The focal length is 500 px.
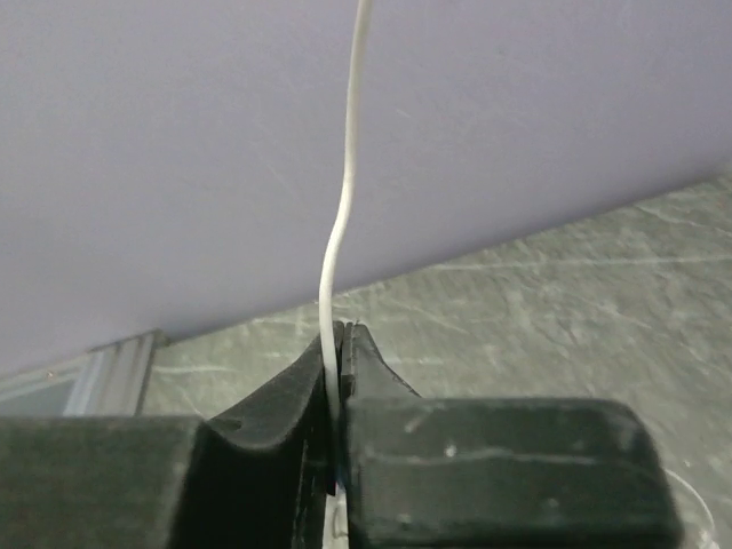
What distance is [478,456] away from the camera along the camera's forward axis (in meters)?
0.032

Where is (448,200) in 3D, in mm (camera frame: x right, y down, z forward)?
(89, -79, 534)

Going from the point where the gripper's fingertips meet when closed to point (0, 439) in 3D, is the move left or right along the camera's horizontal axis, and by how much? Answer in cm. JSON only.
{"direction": "left", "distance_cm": 1.8}

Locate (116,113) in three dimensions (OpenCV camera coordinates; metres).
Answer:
(-0.218, -0.140, 0.428)

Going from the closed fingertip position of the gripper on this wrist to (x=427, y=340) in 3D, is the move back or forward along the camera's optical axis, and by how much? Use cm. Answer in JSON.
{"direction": "forward", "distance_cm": 33.1}

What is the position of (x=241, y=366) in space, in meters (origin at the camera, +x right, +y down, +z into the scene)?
(-0.131, 0.097, 0.523)

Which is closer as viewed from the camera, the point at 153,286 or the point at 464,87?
the point at 464,87

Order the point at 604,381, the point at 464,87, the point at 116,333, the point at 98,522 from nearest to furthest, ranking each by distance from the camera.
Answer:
the point at 98,522, the point at 604,381, the point at 464,87, the point at 116,333

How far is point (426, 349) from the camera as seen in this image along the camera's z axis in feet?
1.553

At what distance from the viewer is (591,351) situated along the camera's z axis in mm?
424

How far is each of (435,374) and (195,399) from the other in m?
0.247

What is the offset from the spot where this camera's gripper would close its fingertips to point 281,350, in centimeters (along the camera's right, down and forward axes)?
(-8.3, 6.2, 37.6)

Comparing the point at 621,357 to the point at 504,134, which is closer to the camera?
the point at 621,357

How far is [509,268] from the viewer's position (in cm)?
52.2

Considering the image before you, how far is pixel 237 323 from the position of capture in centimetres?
59.1

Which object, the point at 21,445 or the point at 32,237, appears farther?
the point at 32,237

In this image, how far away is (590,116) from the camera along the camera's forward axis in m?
0.497

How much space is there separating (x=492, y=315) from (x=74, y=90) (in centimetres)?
42.0

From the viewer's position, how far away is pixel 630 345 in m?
0.418

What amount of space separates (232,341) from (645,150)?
0.498 metres

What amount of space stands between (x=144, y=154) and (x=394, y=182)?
240 mm

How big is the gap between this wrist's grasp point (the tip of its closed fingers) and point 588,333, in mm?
354

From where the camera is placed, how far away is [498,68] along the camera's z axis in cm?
45.2

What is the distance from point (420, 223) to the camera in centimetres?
54.7

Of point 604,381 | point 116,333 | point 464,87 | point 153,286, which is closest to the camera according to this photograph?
point 604,381

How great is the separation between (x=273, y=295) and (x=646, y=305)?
0.385m
